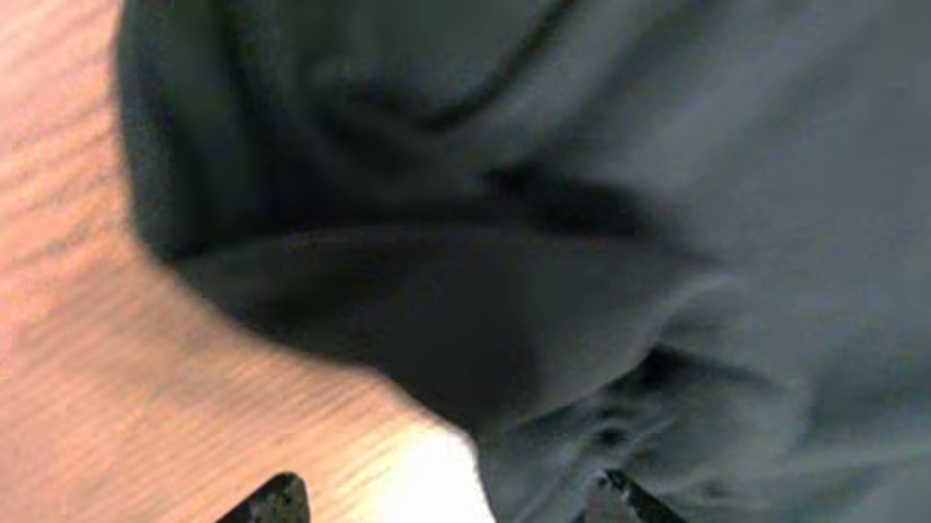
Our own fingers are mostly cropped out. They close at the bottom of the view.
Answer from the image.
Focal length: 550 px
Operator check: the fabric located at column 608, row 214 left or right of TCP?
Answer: right
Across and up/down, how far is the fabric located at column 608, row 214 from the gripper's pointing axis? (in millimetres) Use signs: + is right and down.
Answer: (47, -26)
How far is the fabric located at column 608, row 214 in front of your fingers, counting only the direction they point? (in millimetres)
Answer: 83
